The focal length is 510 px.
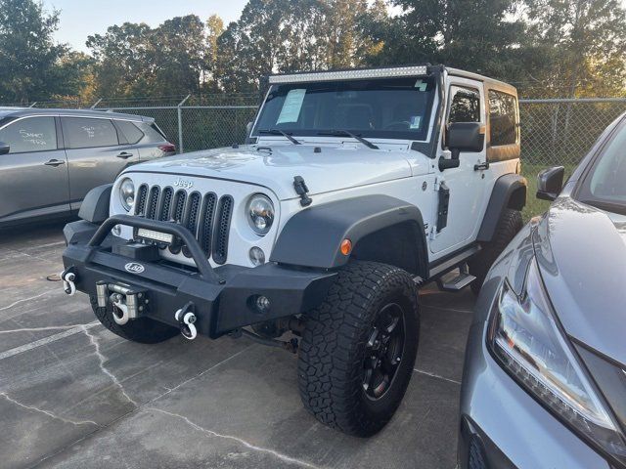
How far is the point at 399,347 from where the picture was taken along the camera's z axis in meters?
2.78

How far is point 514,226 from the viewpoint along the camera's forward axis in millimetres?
4570

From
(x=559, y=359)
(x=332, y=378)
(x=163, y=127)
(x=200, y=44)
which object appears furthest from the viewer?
(x=200, y=44)

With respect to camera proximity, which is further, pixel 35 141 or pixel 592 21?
pixel 592 21

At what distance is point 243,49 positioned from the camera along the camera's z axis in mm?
38562

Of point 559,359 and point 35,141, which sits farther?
point 35,141

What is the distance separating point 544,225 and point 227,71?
127 ft

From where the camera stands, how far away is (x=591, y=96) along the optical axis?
67.3 ft

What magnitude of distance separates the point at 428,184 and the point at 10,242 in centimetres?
579

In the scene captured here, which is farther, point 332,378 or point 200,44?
point 200,44

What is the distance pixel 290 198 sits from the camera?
2412 millimetres

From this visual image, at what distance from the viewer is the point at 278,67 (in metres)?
38.1

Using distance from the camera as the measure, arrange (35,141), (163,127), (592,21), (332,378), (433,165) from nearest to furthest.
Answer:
(332,378)
(433,165)
(35,141)
(163,127)
(592,21)

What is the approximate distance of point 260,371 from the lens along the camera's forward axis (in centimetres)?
332

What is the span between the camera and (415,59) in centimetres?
2172

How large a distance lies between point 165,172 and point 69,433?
147 centimetres

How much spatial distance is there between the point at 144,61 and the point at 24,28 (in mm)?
21826

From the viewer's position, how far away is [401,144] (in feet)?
11.4

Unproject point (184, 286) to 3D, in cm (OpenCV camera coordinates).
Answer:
(-60, 24, 238)

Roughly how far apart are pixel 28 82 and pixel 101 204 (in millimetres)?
24305

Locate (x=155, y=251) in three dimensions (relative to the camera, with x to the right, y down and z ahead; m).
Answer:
(-0.86, 0.09, 2.77)

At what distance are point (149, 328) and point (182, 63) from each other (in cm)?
3798

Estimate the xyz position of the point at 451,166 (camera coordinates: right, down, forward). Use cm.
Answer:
(96, -47, 354)
